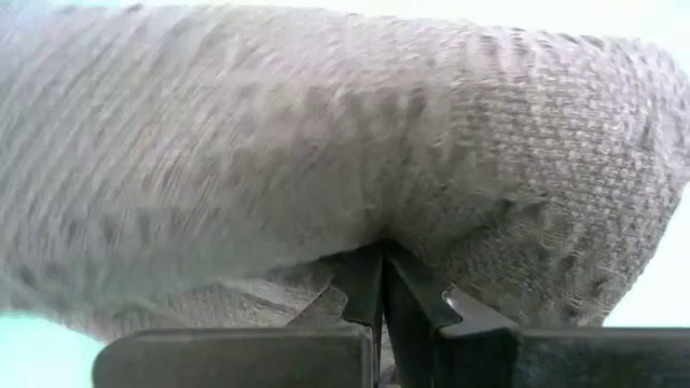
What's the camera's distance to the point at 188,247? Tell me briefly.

Close to 0.103 m.

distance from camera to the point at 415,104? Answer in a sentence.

I'd estimate 0.098 m.

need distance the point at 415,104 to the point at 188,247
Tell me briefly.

~0.078 m

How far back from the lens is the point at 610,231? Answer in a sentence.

It's about 0.099 m away.

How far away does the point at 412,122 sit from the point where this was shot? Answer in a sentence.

The camera is 0.098 m from the point at 412,122.

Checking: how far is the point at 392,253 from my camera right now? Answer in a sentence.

It's about 0.094 m away.

